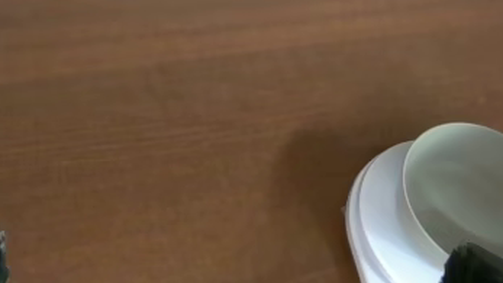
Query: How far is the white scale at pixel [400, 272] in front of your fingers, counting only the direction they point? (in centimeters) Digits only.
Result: 19
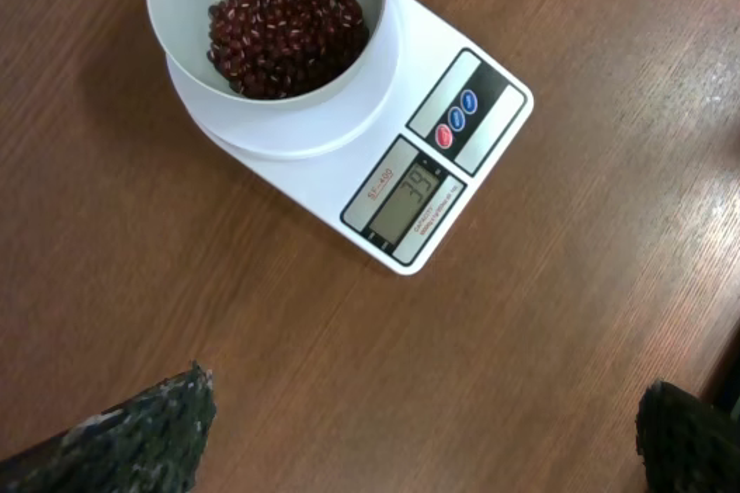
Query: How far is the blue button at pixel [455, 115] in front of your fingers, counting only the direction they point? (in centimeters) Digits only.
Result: 24
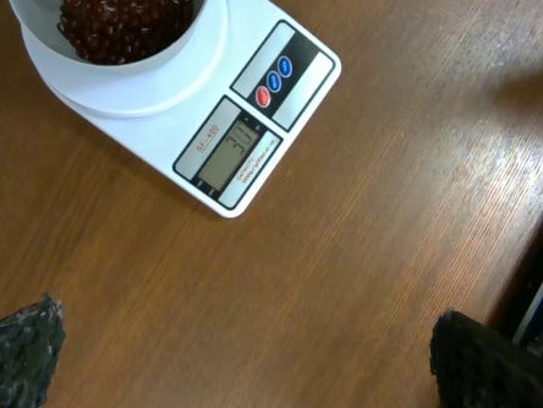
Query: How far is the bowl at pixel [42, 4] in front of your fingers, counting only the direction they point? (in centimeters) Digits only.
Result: 21
